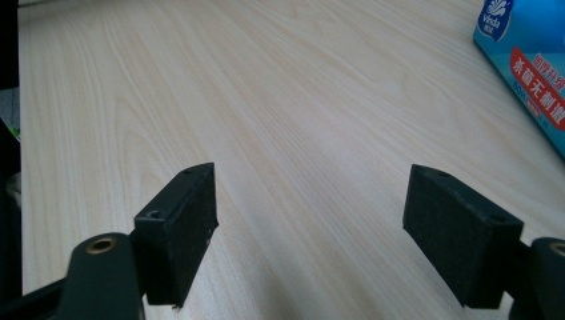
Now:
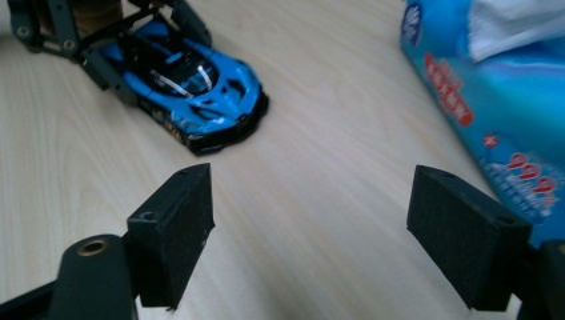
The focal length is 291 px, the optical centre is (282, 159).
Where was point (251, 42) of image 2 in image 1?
[307, 31]
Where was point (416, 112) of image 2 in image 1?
[495, 113]
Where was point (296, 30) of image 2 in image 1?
[355, 20]
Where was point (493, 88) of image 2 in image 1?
out of view
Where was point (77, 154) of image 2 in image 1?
[136, 138]
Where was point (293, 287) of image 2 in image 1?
[367, 294]
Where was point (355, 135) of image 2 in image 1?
[426, 134]
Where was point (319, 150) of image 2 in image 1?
[387, 148]
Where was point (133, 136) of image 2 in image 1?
[191, 124]
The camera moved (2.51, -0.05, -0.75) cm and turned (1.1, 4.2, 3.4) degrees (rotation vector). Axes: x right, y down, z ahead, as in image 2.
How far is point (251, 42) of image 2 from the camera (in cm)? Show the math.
In image 1: (307, 31)
Lens distortion: small
With the camera's turn undone = (307, 31) rotated by (-1.1, -4.2, -3.4) degrees = (278, 37)
Shift in x = 278 - 251 = 27 px
Pixels from centre = 278 - 282 = -4 px
Depth = (focal length · move right - pixels from centre · move ahead) / shift = (291 · 2.51 - (-4) · (-0.75)) / 27 = (730.41 - 3) / 27 = 727.41 / 27 = 26.9 cm
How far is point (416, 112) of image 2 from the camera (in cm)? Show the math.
In image 1: (495, 113)
Lens distortion: small
With the camera's turn undone = (495, 113) rotated by (-1.1, -4.2, -3.4) degrees = (461, 109)
Shift in x = 461 - 416 = 45 px
Pixels from centre = 461 - 282 = 179 px
Depth = (focal length · move right - pixels from centre · move ahead) / shift = (291 · 2.51 - 179 · (-0.75)) / 45 = (730.41 - (-134.25)) / 45 = 864.66 / 45 = 19.2 cm
